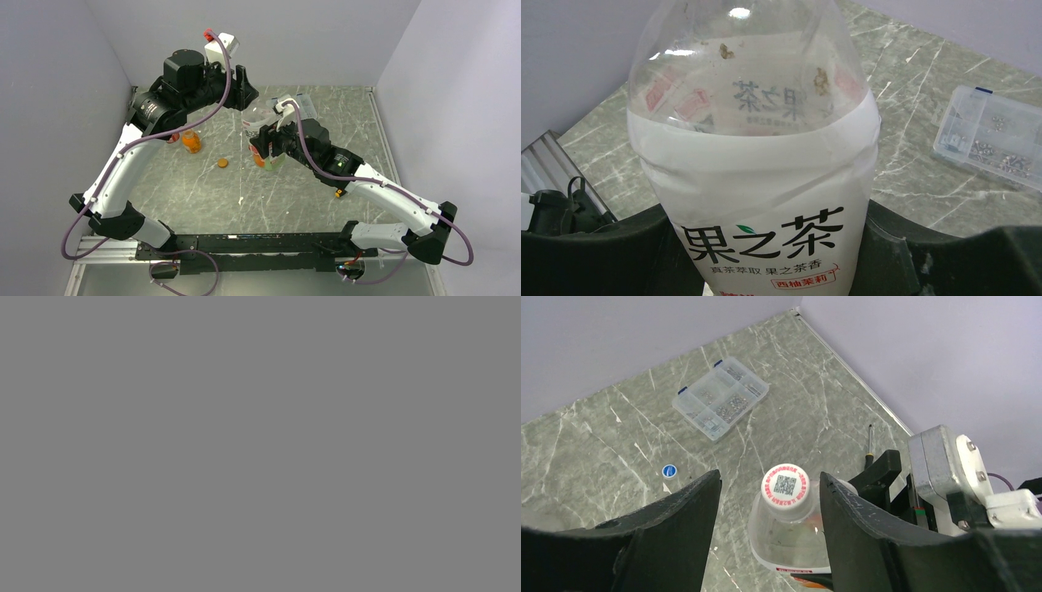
> distance gripper fingertips→the whitish cap at pixel (786, 484) in centimetres? Return JSON.
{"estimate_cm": 1.3}
